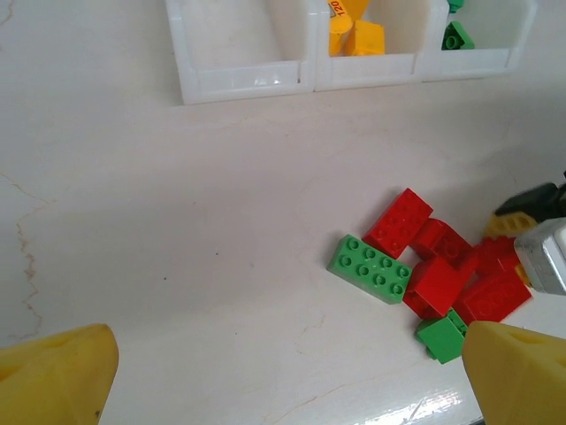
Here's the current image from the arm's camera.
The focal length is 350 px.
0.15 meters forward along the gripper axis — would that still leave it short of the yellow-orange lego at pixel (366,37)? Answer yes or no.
Yes
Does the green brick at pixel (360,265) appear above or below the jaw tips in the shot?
Above
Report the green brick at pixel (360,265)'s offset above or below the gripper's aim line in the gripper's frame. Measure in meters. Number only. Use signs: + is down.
0.090
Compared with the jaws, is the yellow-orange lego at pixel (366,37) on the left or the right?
right
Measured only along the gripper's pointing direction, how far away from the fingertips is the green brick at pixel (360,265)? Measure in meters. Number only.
0.169
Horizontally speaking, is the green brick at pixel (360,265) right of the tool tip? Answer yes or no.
Yes
